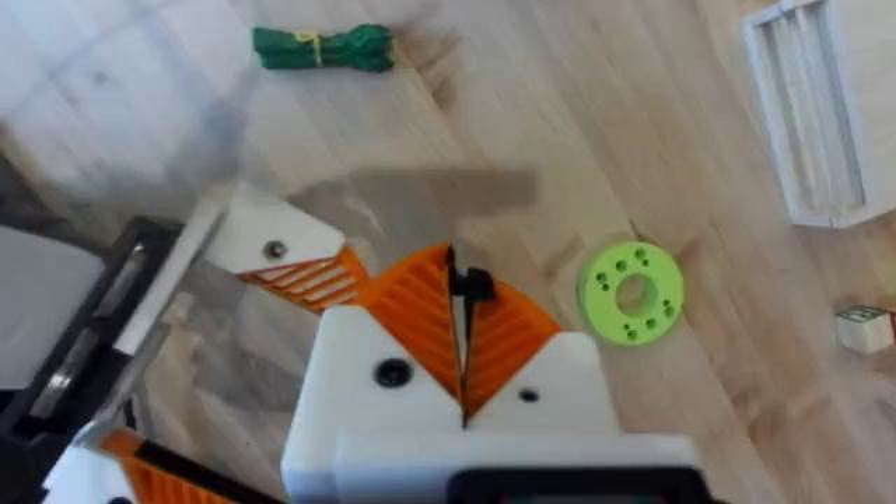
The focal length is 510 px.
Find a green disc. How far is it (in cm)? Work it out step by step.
Position in the image: (633, 328)
Endpoints: (577, 294), (683, 294)
Size in pixels = 683 − 577 = 106 px
Real size ≈ 9.2 cm
Depth = focal length × real size / size in pixels = 510 × 9.2 / 106 = 44.3 cm
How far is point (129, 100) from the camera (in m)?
0.37
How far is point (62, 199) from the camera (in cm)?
37.6
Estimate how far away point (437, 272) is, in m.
0.18
